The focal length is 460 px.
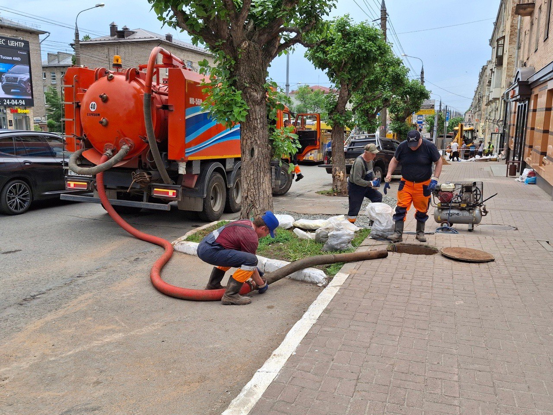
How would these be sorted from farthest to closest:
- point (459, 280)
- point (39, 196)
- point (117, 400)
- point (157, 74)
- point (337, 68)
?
point (337, 68)
point (39, 196)
point (157, 74)
point (459, 280)
point (117, 400)

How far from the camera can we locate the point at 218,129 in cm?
938

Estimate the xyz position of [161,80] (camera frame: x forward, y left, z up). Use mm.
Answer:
(8836, 2197, 2428)

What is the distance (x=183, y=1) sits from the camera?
6.39 metres

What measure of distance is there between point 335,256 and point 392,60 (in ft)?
70.0

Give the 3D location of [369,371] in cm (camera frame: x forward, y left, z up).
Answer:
(340, -68, -120)

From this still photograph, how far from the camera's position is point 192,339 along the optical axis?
4.21 metres

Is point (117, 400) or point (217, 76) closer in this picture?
point (117, 400)

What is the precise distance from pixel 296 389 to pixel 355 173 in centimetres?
522

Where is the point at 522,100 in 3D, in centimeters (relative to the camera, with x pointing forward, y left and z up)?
(2067, -1100, 477)

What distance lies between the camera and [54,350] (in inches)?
158

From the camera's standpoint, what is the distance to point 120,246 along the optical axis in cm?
755

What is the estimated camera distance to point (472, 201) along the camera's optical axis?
26.6 ft

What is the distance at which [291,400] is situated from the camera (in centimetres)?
305

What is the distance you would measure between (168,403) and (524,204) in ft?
35.0

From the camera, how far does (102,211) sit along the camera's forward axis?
10523 millimetres

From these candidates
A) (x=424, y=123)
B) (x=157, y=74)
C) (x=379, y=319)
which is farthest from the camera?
(x=424, y=123)

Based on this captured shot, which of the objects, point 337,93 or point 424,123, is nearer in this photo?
point 337,93

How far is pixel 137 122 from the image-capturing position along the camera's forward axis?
25.9ft

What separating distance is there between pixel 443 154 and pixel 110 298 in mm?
39218

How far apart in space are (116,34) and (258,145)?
47.7m

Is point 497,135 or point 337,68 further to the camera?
point 497,135

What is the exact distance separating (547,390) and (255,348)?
2211 millimetres
